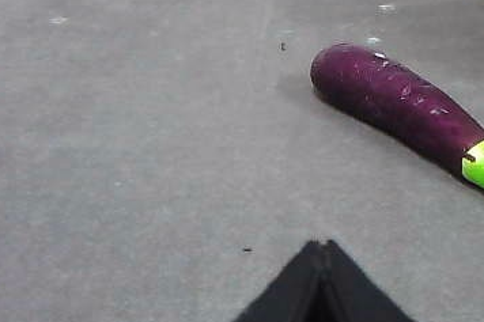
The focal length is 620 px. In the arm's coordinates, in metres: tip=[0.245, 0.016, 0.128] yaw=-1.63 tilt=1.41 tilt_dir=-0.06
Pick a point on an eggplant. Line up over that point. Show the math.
Eggplant: pixel (412, 116)
Spot straight below the gripper: below the image
Offset right in the image ≈ 0.052 m
Offset up in the image ≈ 0.225 m
Image right, in the arm's axes = (cos(yaw), sin(yaw)) = (cos(-1.63), sin(-1.63)) = (-0.059, -0.998)
Image up, in the arm's axes = (-sin(yaw), cos(yaw)) = (0.998, -0.059)
Move = offset right × image right + offset up × image up = 0.052 × (-0.059, -0.998) + 0.225 × (0.998, -0.059) = (0.221, -0.065) m
Goal = tip + move = (0.245, 0.016) + (0.221, -0.065) = (0.466, -0.049) m
Distance to move = √(0.221² + (-0.065)²) = 0.230 m
Lined up to begin with (within 0.02 m)? 0.230 ≥ 0.02, so no
